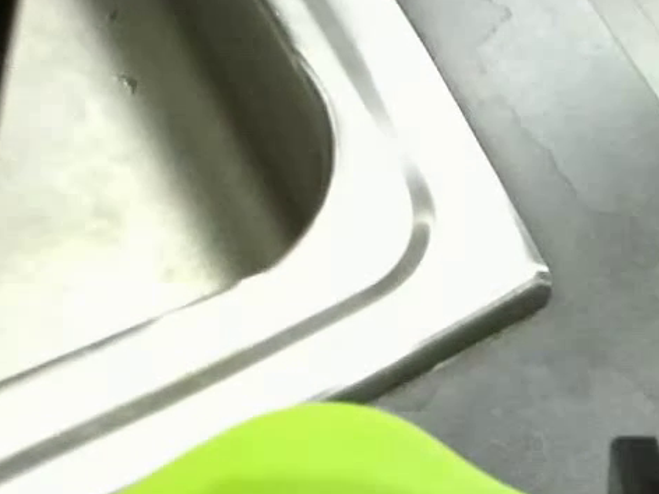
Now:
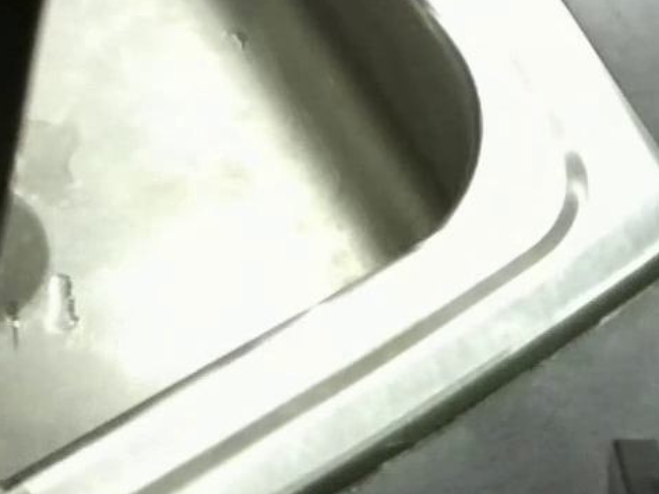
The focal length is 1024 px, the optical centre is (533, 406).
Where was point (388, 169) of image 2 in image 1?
[259, 217]
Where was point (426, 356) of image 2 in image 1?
[245, 386]
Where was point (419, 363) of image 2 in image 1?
[237, 392]
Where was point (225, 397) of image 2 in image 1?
[20, 410]
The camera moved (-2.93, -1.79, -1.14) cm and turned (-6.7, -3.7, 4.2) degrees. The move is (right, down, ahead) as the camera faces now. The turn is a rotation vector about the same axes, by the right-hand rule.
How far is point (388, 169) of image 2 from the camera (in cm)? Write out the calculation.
Match in image 1: (259, 217)
Lens distortion: small
Corrected for the turn = (259, 217) rotated by (6.7, 3.7, -4.2) degrees = (305, 113)
Disparity in x = 305 − 388 = -83 px
Pixels from centre = 305 − 533 = -228 px
Depth = (focal length × move right − pixels from centre × move ahead) ÷ disparity = (1024 × (-2.93) − (-228) × (-1.14)) ÷ (-83) = (-3000.32 − 259.92) ÷ (-83) = -3260.24 ÷ (-83) = 39.3 cm
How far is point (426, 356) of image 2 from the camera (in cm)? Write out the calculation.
Match in image 1: (245, 386)
Lens distortion: small
Corrected for the turn = (245, 386) rotated by (6.7, 3.7, -4.2) degrees = (308, 285)
Disparity in x = 308 − 426 = -118 px
Pixels from centre = 308 − 533 = -225 px
Depth = (focal length × move right − pixels from centre × move ahead) ÷ disparity = (1024 × (-2.93) − (-225) × (-1.14)) ÷ (-118) = (-3000.32 − 256.5) ÷ (-118) = -3256.82 ÷ (-118) = 27.6 cm
